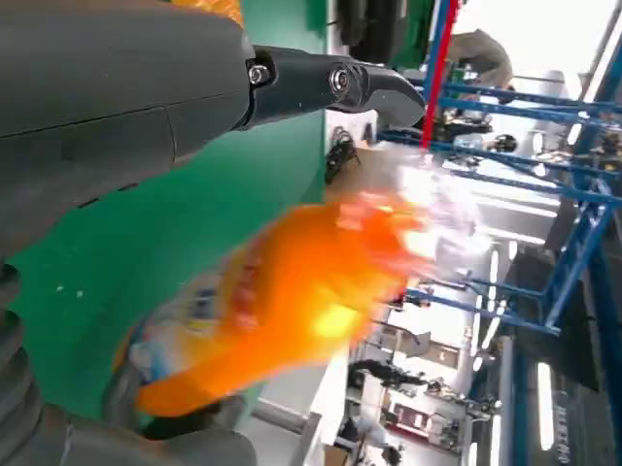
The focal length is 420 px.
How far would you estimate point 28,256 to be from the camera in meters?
0.322

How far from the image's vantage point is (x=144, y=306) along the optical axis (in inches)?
18.26

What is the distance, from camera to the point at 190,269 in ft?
1.740

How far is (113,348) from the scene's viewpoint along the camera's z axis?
433mm
